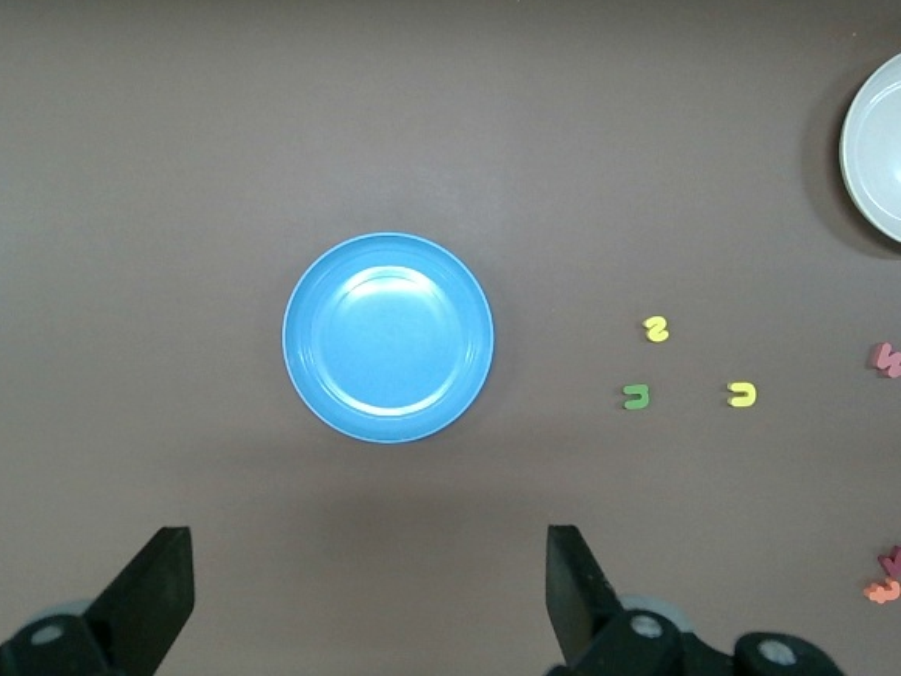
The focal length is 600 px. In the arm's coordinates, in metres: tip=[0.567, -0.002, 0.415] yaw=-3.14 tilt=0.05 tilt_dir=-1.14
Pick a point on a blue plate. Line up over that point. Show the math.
Blue plate: pixel (388, 340)
Where the gripper would land: (409, 357)
Error right in the image ~ -0.019 m
Error up in the image ~ 0.016 m
Image right, in the arm's axes = (cos(yaw), sin(yaw)) = (cos(-3.14), sin(-3.14)) = (-1.000, -0.002)
Image up, in the arm's axes = (-sin(yaw), cos(yaw)) = (0.002, -1.000)
Move = error right * image right + error up * image up = -0.019 * (-1.000, -0.002) + 0.016 * (0.002, -1.000) = (0.019, -0.016) m
Target = tip + move = (0.567, -0.002) + (0.019, -0.016) = (0.586, -0.018) m
Distance to move = sqrt(0.019**2 + (-0.016)**2) = 0.025 m
Lined up before moving (within 0.02 m)? 0.025 >= 0.02, so no
